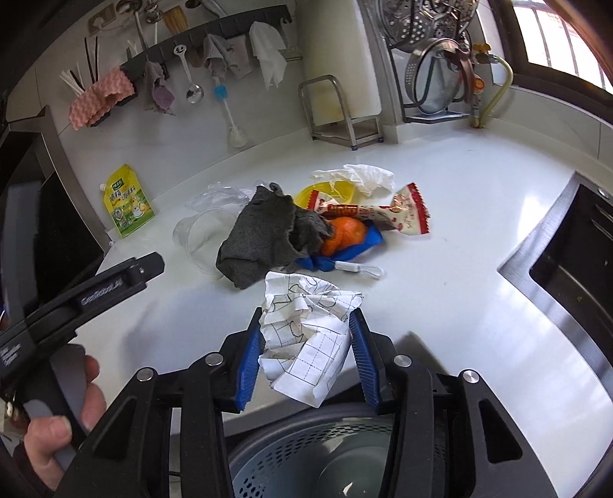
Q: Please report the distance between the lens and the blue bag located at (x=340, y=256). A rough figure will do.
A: 194 millimeters.
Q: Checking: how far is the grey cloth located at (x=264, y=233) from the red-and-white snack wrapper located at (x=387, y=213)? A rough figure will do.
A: 113 millimeters.
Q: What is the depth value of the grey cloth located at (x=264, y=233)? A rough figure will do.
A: 218 millimeters.
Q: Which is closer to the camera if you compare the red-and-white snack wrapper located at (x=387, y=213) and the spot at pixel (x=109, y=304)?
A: The spot at pixel (x=109, y=304).
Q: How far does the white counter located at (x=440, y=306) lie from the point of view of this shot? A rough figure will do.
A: 147 millimeters.
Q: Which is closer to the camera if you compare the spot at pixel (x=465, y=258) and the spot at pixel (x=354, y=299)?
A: The spot at pixel (x=354, y=299).
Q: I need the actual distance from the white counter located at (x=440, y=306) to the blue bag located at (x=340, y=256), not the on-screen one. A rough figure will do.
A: 89 millimeters.
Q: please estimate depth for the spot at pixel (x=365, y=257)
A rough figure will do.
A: 205 millimeters.
